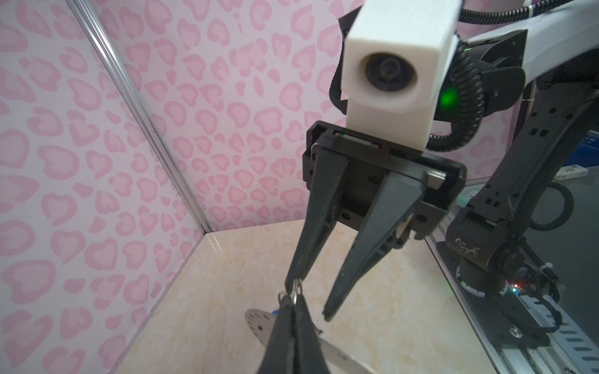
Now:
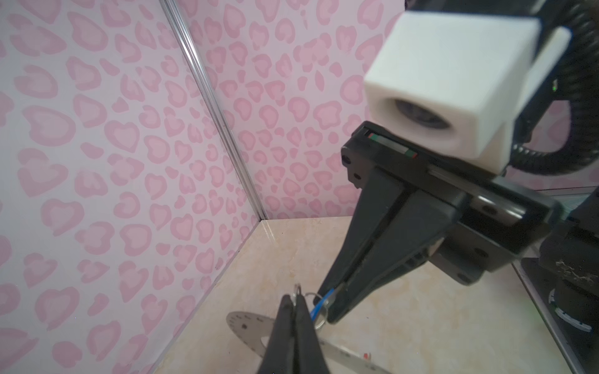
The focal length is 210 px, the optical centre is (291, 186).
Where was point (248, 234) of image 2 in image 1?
[191, 251]
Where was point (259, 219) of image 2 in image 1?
[204, 232]
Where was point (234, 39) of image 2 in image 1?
[159, 36]
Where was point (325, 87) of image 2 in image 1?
[265, 93]
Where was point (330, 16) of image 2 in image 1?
[264, 22]
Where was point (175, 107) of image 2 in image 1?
[84, 111]
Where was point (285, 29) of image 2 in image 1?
[218, 30]
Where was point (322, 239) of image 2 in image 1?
[271, 246]
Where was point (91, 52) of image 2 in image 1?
out of view
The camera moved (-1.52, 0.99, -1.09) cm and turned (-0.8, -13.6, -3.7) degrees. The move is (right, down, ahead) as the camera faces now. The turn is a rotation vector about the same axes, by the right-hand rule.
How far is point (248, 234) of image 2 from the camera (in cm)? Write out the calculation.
In image 1: (191, 251)
Lens distortion: small
Without the rotation = (191, 251) rotated by (0.8, 13.6, 3.7) degrees = (244, 238)
Shift in x = 244 - 248 = -4 px, too small to triangulate
Depth ≈ 84.3 cm
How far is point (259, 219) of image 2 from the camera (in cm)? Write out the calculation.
In image 1: (204, 232)
Lens distortion: small
Without the rotation = (204, 232) rotated by (0.8, 13.6, 3.7) degrees = (256, 222)
Shift in x = 256 - 259 = -3 px, too small to triangulate
Depth ≈ 90.7 cm
